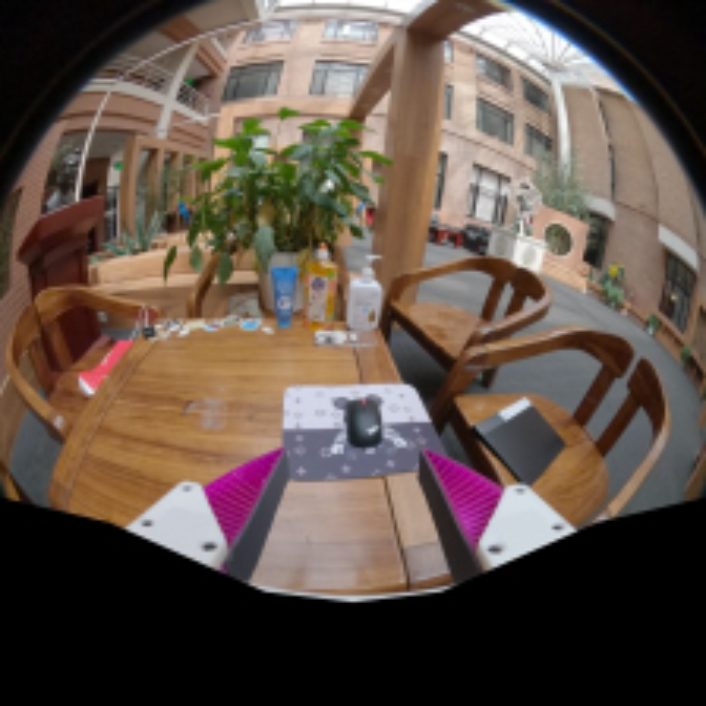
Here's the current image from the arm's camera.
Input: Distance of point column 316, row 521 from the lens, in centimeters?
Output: around 29.3 centimeters
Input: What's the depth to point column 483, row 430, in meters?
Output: around 0.648 meters
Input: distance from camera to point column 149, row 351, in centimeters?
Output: around 54.3 centimeters
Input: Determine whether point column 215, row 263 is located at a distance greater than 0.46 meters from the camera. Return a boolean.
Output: true
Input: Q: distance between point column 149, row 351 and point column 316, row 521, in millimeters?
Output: around 564 millimeters
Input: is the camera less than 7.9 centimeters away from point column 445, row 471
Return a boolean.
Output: false
